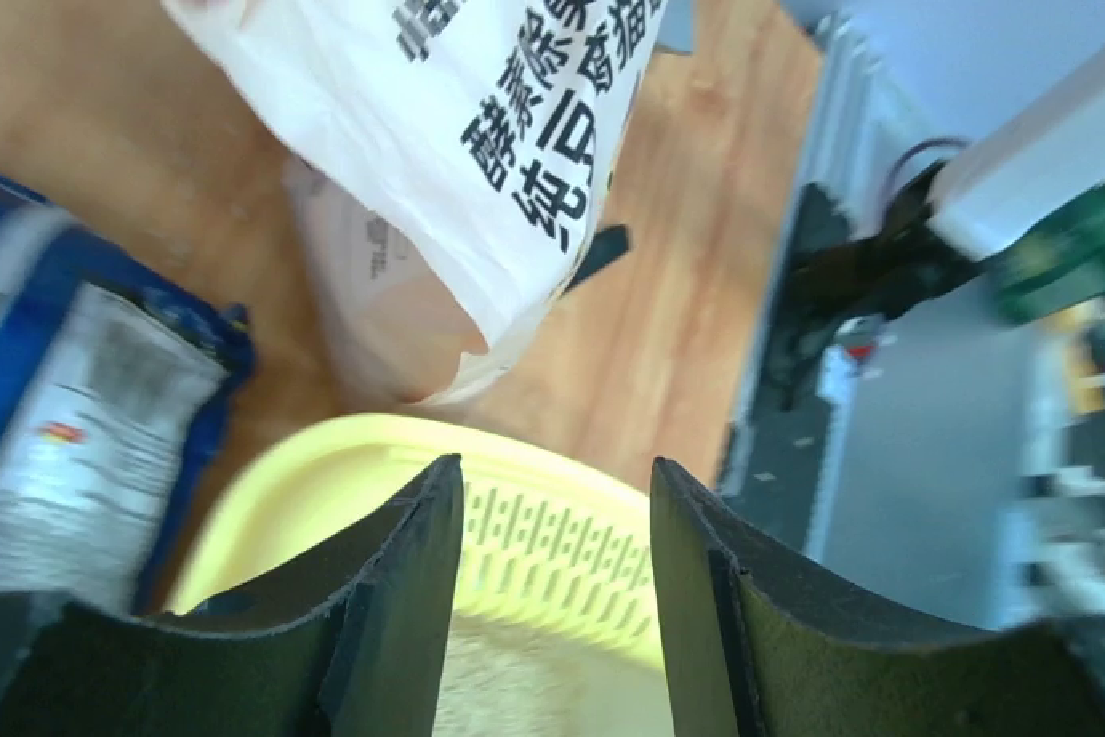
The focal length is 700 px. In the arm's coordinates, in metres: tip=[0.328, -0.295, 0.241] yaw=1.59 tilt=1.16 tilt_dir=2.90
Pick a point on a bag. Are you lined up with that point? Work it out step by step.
Bag: pixel (61, 369)
Where the gripper would land if lowered straight down: (320, 500)
Gap right in the image ≈ -0.105 m
Gap up in the image ≈ 0.040 m
Image right, in the arm's axes = (cos(yaw), sin(yaw)) = (cos(1.59), sin(1.59)) = (-0.019, 1.000)
Image up, in the arm's axes = (-sin(yaw), cos(yaw)) = (-1.000, -0.019)
Move = gap right × image right + gap up × image up = -0.105 × (-0.019, 1.000) + 0.040 × (-1.000, -0.019) = (-0.038, -0.106) m
New position = tip + move = (0.328, -0.295) + (-0.038, -0.106) = (0.290, -0.401) m
Distance to move = √((-0.038)² + (-0.106)²) = 0.113 m
Lined up (within 0.02 m)? 0.113 ≥ 0.02, so no
